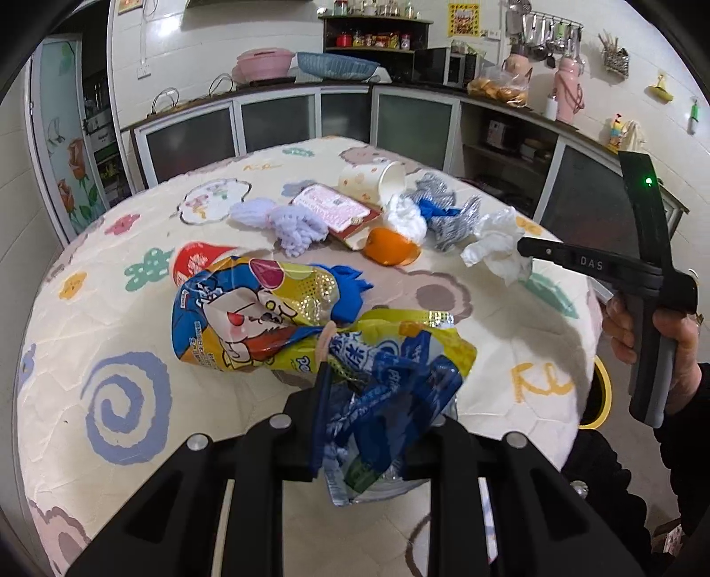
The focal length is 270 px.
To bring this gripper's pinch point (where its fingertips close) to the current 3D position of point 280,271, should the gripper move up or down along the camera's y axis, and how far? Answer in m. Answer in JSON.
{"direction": "up", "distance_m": 0.052}

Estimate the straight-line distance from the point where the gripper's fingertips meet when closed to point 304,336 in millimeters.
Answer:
31

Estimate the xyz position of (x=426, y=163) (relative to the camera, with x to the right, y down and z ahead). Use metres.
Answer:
(0.408, -0.801, 1.392)

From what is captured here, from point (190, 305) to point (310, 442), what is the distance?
111mm

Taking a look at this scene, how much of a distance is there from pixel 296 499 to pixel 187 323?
0.123 m

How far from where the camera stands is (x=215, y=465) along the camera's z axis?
0.201 ft

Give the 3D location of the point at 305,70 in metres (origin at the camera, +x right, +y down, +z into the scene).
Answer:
(-0.312, -1.433, 1.211)

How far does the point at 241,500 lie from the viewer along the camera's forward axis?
0.149ft

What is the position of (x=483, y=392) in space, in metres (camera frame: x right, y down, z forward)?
(0.097, 0.068, 0.182)

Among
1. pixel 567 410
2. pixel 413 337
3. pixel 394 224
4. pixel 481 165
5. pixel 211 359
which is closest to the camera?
pixel 413 337

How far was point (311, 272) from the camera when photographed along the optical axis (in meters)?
0.153

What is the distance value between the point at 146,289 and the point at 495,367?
0.371 meters

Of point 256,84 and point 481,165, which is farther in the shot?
point 481,165

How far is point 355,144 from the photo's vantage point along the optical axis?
67.8 cm

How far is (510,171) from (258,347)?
1.917 m

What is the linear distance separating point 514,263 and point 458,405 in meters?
0.157

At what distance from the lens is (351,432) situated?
0.270ft

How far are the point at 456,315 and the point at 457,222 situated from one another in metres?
0.133

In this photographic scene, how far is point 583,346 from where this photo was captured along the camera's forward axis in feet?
0.725

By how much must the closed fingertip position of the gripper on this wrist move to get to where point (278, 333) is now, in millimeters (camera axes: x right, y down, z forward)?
(-39, -19, 4)

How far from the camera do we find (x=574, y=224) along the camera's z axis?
90.3 centimetres

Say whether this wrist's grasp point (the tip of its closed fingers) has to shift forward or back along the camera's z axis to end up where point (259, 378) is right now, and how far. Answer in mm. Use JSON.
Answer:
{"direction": "forward", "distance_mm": 60}

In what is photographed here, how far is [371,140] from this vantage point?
5.254ft

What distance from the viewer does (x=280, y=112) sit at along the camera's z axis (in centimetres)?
115.7

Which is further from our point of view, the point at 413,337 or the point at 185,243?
the point at 185,243

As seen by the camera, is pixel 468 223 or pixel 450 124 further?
pixel 450 124

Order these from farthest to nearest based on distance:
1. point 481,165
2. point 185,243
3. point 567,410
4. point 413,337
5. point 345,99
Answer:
point 481,165 → point 345,99 → point 185,243 → point 567,410 → point 413,337
